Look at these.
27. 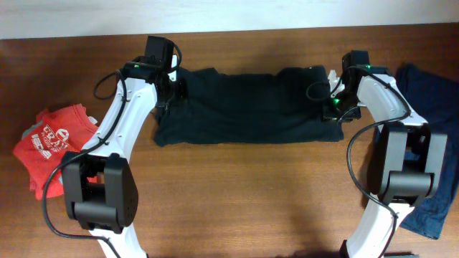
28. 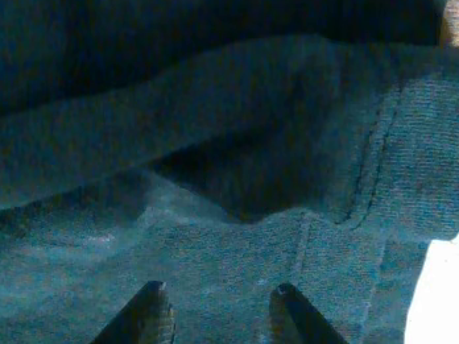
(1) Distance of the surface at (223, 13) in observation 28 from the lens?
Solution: 10.3 centimeters.
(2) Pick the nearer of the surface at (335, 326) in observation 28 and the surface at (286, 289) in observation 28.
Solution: the surface at (286, 289) in observation 28
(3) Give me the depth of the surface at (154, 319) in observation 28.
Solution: 8.3 centimeters.
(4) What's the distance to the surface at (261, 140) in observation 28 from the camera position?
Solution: Maybe 10.0 centimeters.
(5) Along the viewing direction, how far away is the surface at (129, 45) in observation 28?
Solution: The camera is 10.8 centimeters from the surface at (129, 45) in observation 28.
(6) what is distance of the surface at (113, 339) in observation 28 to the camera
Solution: 6.7 centimeters from the camera.
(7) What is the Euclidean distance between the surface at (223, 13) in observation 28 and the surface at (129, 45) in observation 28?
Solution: That's roughly 2.5 centimeters.
